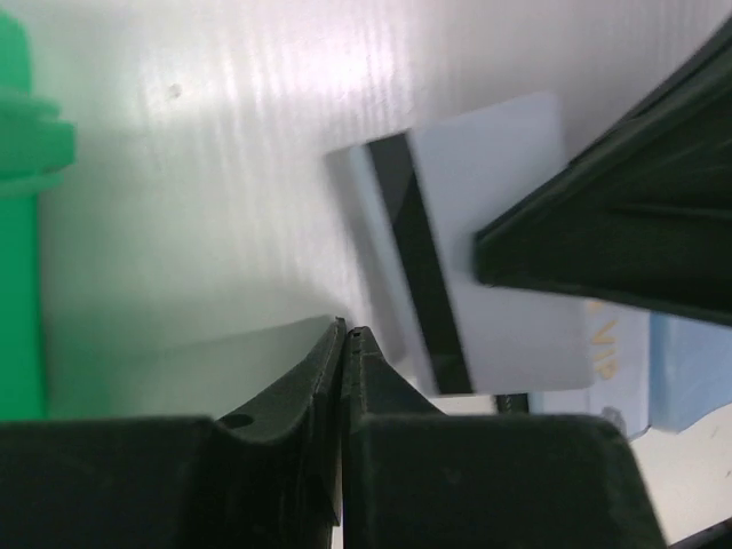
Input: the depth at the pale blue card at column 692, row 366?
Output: 193 mm
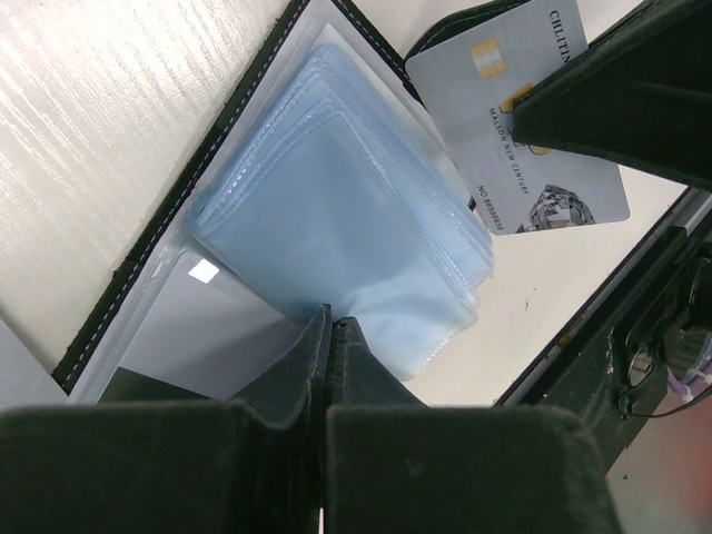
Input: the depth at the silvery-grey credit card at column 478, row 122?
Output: 156 mm
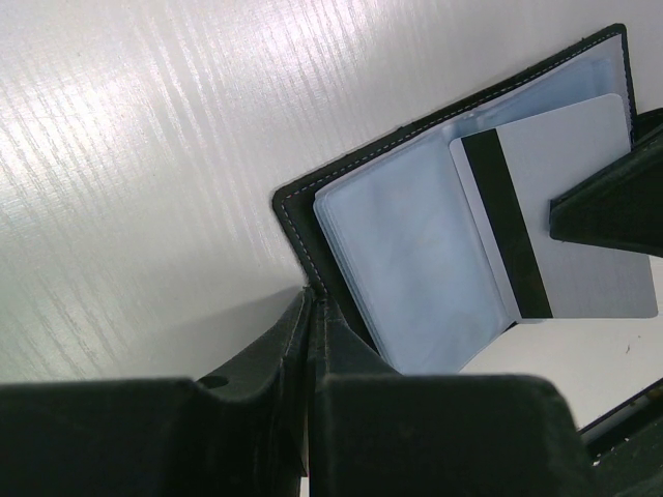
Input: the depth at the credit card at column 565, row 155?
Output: 134 mm
